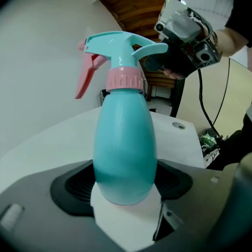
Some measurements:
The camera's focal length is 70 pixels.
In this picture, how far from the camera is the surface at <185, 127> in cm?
31.4 cm
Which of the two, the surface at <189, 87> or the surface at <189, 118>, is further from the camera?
the surface at <189, 118>
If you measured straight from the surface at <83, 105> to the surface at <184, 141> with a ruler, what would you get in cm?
126.5 cm
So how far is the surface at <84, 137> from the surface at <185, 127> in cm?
45.2 cm
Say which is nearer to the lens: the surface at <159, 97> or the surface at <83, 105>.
the surface at <83, 105>
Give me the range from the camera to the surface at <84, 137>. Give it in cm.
24.0 cm
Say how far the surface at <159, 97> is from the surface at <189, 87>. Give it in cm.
264.3 cm
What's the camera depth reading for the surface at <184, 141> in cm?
23.3 cm
